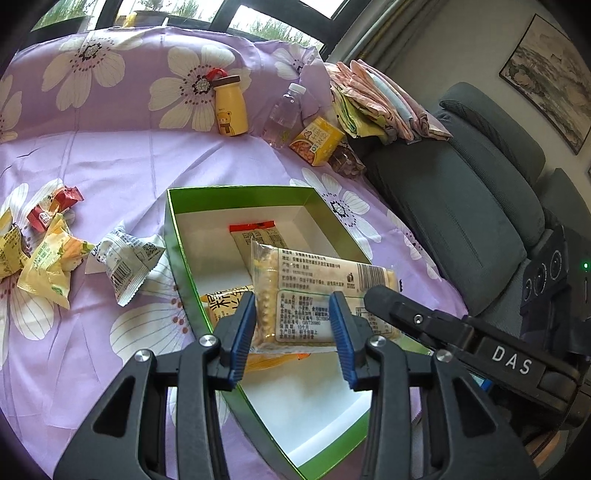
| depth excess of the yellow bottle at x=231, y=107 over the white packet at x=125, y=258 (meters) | 0.252 |
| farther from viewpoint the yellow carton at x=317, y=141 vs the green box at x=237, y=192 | yellow carton |
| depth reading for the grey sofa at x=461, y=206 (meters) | 0.578 |
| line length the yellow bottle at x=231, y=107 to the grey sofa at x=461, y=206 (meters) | 0.707 |
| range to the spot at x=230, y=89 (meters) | 0.384 |
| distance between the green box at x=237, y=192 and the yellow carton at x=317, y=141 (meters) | 0.352 |
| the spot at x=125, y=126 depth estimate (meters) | 0.306 |
